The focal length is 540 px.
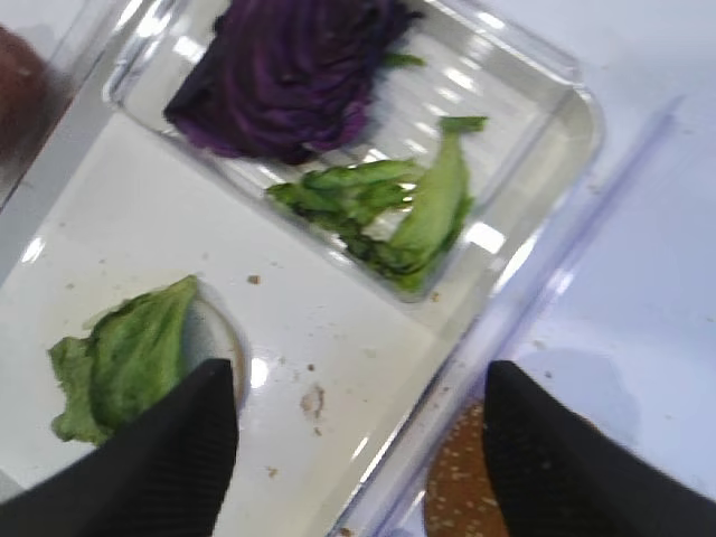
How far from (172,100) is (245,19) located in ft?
0.208

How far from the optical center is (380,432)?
306 mm

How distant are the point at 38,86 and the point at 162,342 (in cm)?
16.8

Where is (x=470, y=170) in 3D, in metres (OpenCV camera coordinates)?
(0.060, -0.045, 0.302)

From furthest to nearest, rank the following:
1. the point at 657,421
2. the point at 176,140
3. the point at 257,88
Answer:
the point at 176,140 > the point at 657,421 > the point at 257,88

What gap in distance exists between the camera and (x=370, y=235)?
0.952 ft

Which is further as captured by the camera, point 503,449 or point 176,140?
point 176,140

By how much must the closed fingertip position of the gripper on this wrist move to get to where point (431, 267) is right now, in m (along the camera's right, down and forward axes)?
(0.037, -0.024, 0.166)

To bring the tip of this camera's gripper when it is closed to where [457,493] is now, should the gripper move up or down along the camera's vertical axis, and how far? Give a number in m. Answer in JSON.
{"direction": "down", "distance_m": 0.071}

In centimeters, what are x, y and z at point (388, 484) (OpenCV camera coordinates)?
(1.5, 13.0, 30.6)

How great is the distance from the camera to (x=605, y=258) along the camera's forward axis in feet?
0.975

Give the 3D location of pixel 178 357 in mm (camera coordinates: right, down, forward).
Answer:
(-94, 55, 283)

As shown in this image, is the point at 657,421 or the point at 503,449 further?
the point at 657,421

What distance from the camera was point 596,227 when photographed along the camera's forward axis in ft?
0.977

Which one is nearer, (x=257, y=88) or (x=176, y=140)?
(x=257, y=88)

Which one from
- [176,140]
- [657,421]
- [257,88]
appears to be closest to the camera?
[257,88]

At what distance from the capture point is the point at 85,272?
0.328m

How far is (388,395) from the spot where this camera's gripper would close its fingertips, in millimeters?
193

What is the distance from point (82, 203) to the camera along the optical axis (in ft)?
1.079

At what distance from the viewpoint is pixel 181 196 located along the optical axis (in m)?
0.322

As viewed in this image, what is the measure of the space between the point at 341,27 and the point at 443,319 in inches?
6.40

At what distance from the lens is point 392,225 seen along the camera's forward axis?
294 millimetres

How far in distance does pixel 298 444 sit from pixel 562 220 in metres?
0.193

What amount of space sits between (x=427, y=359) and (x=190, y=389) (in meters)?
0.216

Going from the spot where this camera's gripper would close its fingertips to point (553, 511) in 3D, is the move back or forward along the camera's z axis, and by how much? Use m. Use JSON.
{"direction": "back", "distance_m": 0.036}

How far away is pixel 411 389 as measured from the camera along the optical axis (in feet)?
0.998

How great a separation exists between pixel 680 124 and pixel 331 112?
186mm
